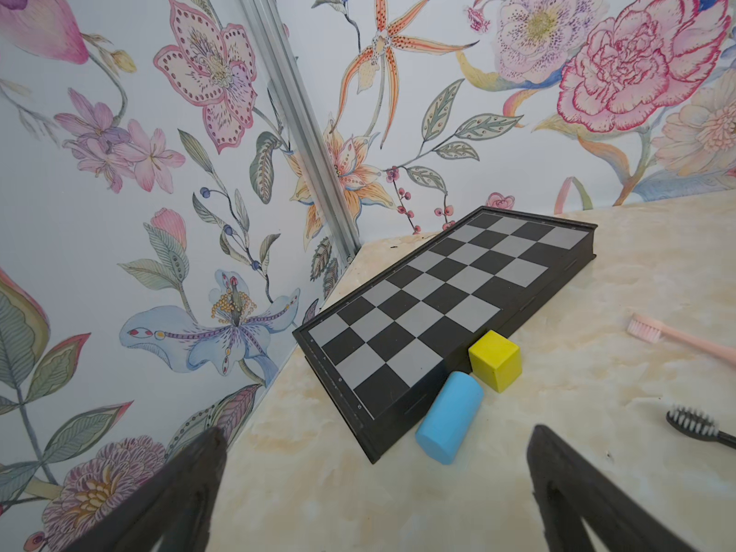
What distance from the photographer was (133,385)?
299 mm

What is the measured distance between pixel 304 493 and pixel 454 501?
11.4cm

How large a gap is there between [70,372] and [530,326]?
40.0cm

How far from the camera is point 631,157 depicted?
0.393 m

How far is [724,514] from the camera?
0.509ft

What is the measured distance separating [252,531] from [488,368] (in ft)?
0.689

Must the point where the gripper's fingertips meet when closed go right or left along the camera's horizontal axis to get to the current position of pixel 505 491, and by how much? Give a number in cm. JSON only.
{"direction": "right", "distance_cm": 8.4}

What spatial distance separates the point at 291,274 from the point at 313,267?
2.13 inches

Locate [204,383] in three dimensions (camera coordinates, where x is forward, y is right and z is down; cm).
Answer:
(35.5, -18.2, 11.2)

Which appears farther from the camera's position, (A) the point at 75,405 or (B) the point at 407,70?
(B) the point at 407,70

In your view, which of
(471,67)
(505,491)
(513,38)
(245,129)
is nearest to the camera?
(505,491)

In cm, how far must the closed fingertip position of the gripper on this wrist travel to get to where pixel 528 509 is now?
15.4

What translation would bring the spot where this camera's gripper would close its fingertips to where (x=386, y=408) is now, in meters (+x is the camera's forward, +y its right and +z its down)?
(0.137, 0.011, 0.044)

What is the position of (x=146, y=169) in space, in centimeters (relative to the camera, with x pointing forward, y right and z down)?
(32.0, -22.4, -10.2)

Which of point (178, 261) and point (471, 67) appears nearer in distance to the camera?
point (178, 261)

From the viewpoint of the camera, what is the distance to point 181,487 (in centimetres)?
7.8

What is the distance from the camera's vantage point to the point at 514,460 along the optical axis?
0.210m

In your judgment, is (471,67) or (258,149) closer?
(471,67)

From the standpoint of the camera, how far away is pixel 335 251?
1.970 ft

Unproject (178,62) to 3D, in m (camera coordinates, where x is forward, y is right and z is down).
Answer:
(0.356, -0.216, -0.228)

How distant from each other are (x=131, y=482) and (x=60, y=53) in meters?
0.354

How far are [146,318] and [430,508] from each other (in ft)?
0.975

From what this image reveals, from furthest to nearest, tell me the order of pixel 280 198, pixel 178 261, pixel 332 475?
pixel 280 198 → pixel 178 261 → pixel 332 475

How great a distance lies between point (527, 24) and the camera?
0.360 m

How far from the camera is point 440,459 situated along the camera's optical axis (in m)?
0.222

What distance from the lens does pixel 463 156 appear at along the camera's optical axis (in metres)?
0.466

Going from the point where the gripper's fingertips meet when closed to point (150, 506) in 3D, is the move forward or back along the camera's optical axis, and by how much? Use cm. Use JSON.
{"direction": "back", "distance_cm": 2.8}
